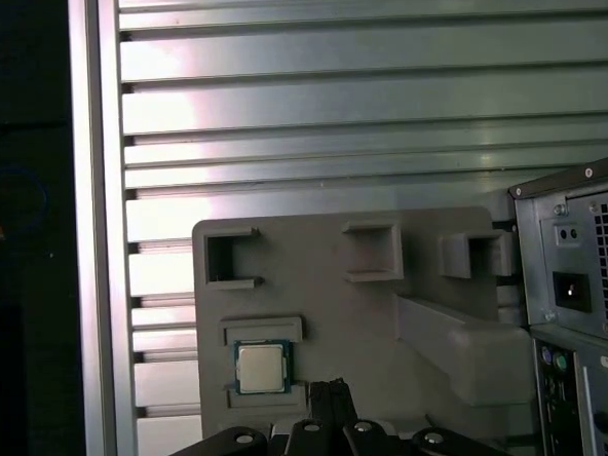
Out of the surface at (476, 268) and the surface at (528, 373), closest to the camera is the surface at (528, 373).
The distance from the camera to the surface at (25, 376) comes out to 112 cm.
The photo places the surface at (199, 333) at a depth of 29 cm.
